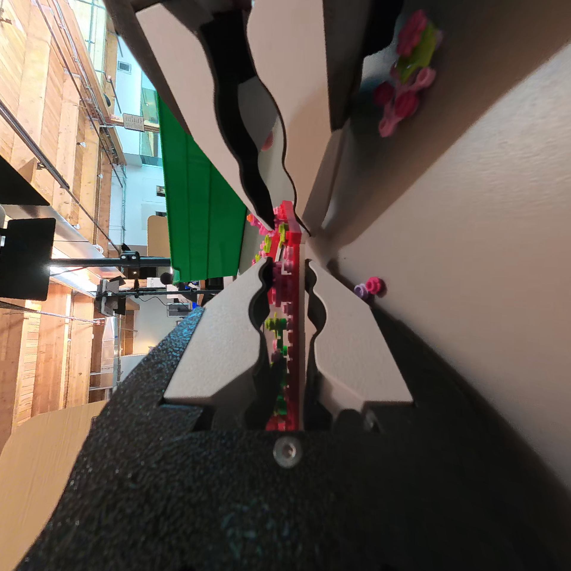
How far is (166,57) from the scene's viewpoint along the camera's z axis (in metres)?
0.090

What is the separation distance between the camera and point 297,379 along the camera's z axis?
0.406 feet

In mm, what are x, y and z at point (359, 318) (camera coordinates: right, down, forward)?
(28, 12, 90)

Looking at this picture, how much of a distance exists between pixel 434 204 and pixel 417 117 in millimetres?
34

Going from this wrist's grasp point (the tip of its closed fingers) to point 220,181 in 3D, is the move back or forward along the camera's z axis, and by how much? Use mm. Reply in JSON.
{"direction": "forward", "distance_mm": 148}

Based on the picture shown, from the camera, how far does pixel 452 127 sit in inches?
2.96

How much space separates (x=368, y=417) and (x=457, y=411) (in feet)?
0.073

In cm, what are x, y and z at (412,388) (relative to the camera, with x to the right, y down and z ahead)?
(3.5, 2.8, 6.6)

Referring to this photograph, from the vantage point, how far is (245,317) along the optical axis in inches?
3.54

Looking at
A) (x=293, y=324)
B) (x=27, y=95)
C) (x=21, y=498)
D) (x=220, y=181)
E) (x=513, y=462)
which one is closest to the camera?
(x=513, y=462)

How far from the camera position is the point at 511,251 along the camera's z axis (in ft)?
0.203

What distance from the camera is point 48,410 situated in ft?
13.847

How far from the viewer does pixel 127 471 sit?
50mm

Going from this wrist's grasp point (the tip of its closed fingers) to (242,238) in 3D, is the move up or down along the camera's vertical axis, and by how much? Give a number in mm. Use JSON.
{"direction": "up", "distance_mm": 58}

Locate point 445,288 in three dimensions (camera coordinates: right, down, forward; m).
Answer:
(0.052, 0.001, 0.078)

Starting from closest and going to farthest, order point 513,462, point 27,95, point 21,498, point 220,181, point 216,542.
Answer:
point 216,542, point 513,462, point 220,181, point 21,498, point 27,95

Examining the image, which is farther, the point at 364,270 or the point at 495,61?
the point at 364,270

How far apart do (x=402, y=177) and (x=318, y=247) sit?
0.068 m

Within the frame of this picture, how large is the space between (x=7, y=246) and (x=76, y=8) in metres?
7.920

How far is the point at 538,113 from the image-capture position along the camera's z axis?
0.185ft

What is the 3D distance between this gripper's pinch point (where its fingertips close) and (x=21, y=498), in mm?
576

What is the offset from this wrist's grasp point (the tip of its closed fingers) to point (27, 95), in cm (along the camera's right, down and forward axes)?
(-434.8, -318.5, 388.5)

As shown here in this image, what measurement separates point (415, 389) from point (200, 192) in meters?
0.308

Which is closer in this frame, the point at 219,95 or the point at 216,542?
the point at 216,542

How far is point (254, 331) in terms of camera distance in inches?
3.29

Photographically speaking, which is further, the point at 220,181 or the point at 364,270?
the point at 220,181

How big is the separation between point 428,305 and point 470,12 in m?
0.087
